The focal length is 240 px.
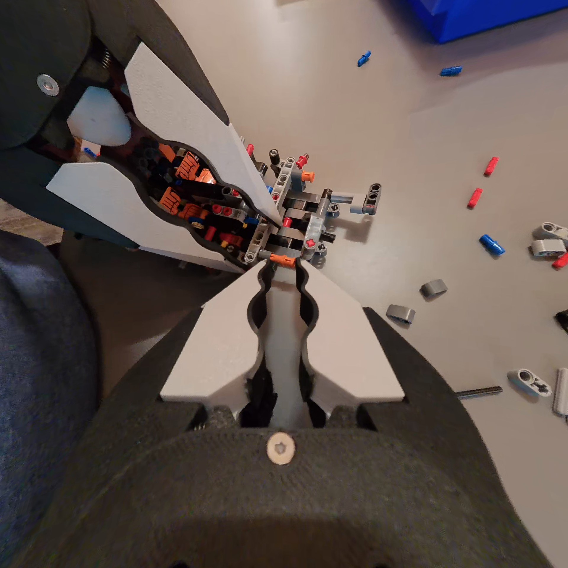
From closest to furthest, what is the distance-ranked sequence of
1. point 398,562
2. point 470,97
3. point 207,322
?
point 398,562 → point 207,322 → point 470,97

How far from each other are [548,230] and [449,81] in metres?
0.17

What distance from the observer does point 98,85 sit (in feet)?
0.31

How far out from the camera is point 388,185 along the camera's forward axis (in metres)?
0.19

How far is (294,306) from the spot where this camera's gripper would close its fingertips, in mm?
34

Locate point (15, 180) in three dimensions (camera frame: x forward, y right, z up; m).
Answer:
(0.095, -0.108, 0.042)

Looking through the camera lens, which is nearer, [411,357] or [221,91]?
[411,357]

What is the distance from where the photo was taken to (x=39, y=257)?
0.612 ft

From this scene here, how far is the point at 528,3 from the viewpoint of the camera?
217mm

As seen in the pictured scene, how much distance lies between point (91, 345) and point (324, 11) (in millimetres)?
436

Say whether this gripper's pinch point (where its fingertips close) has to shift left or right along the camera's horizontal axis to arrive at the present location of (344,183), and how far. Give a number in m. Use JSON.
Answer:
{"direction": "right", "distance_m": 0.049}

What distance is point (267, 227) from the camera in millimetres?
159

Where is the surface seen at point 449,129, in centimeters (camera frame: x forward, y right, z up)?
(19.8, 13.8, 12.9)

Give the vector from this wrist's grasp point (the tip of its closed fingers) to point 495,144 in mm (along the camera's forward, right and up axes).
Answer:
(34, 165, 94)

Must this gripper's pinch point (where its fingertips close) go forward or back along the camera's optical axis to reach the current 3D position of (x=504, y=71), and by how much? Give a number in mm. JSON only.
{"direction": "forward", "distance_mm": 59}

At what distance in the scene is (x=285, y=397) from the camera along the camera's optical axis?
0.14 m

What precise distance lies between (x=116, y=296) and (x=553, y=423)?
0.29m

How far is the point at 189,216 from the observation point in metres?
0.17

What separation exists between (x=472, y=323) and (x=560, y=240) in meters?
0.07

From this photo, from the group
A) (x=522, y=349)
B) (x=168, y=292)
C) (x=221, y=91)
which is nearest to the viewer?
(x=522, y=349)

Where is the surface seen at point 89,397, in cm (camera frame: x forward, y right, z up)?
(15.0, -12.3, -7.1)

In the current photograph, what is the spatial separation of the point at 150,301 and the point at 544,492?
0.827 feet

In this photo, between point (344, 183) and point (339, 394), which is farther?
point (344, 183)

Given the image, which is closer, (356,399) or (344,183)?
(356,399)

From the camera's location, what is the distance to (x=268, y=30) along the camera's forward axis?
0.970ft

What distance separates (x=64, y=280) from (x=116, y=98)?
144 millimetres

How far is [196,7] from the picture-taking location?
348 mm
